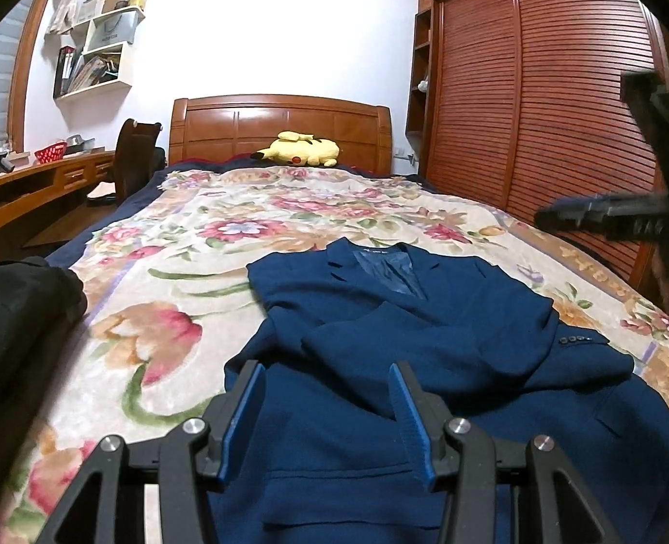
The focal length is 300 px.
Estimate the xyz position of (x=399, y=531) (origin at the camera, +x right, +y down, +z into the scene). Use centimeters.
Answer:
(3.7, 14.0, 11.3)

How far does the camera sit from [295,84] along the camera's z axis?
1.715 meters

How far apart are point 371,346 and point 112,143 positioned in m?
2.214

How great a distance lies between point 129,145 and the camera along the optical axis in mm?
939

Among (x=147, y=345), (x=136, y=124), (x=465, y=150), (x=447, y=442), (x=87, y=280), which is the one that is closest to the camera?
(x=447, y=442)

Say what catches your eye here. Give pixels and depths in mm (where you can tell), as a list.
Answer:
- yellow plush toy [300, 149]: 1603 mm
- floral blanket [216, 221]: 721 mm
- navy blue suit jacket [405, 333]: 296 mm
- desk [17, 187]
- slatted wooden wardrobe [549, 115]: 816 mm
- wooden headboard [278, 124]: 1715 mm

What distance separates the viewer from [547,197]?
913mm

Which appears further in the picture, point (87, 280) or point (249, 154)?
point (249, 154)

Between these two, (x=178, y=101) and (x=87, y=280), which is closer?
(x=87, y=280)

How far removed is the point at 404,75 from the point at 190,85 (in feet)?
4.982

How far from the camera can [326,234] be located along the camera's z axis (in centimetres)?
68.4

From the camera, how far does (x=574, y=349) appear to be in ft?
0.905

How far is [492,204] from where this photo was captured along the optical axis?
122.6cm

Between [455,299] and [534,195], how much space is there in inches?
35.72

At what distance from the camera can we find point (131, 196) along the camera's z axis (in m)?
1.007

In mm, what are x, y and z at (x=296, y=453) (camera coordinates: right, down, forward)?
(-25, 117, 166)

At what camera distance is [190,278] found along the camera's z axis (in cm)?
42.8

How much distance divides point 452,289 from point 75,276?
21.09 inches
